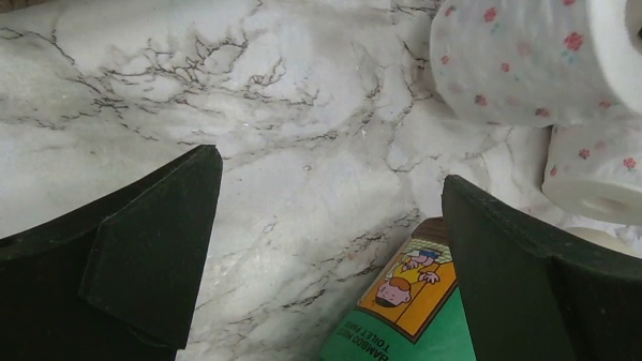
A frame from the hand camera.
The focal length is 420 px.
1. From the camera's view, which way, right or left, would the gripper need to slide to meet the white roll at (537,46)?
Right
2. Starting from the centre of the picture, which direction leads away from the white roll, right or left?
Left
